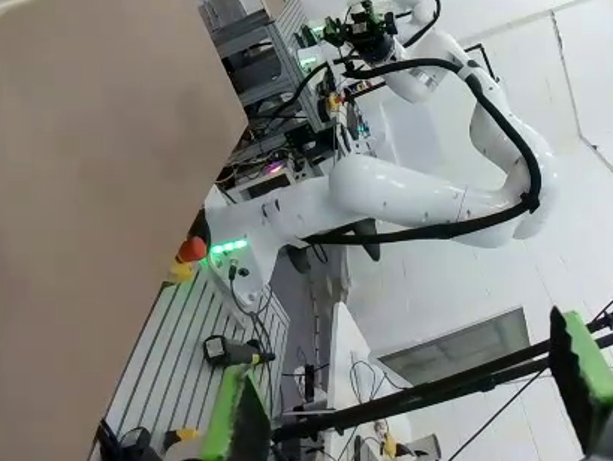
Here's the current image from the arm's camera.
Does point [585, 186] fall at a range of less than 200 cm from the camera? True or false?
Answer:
false
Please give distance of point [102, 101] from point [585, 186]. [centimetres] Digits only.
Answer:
419.8
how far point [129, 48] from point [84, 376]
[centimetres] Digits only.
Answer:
48.6
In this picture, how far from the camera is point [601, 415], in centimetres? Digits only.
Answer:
9.3
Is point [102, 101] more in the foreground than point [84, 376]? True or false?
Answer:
false
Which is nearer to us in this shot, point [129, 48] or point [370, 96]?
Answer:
point [129, 48]
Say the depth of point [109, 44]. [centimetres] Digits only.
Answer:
69.3
